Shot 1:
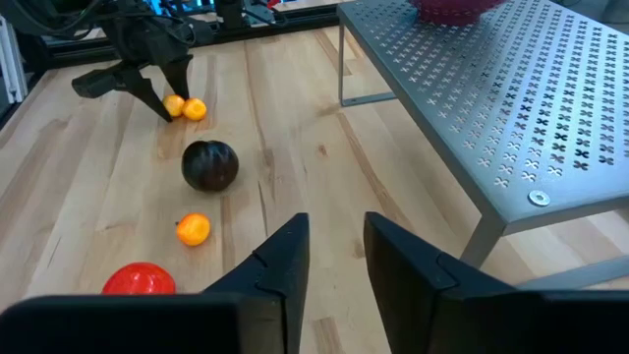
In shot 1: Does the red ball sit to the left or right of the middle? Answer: Left
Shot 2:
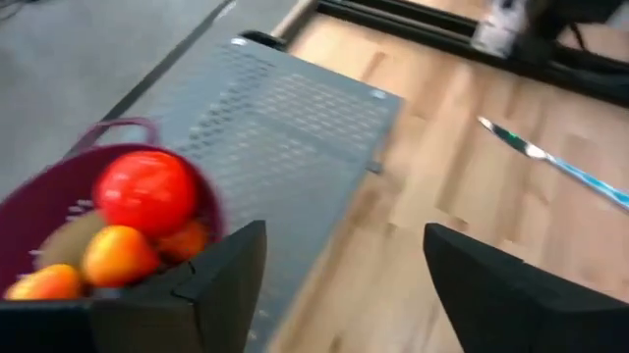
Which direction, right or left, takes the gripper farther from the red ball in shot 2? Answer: Right
